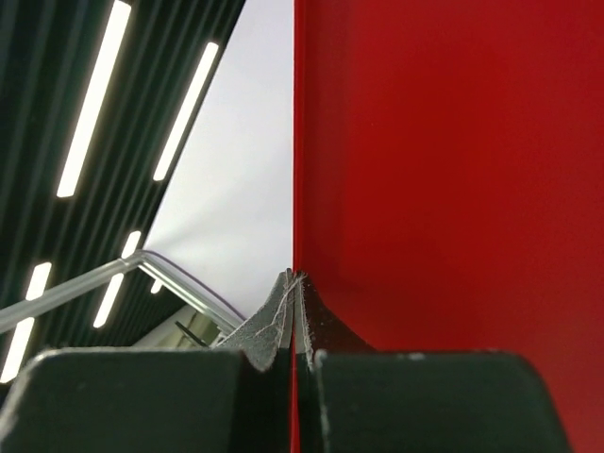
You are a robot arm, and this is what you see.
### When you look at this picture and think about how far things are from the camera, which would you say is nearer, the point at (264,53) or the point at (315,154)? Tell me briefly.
The point at (315,154) is nearer.

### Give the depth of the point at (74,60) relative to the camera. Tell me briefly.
Depth: 1906 mm.

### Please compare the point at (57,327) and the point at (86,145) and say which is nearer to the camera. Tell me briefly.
It's the point at (86,145).

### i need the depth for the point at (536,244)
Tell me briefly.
Roughly 172 mm from the viewpoint.

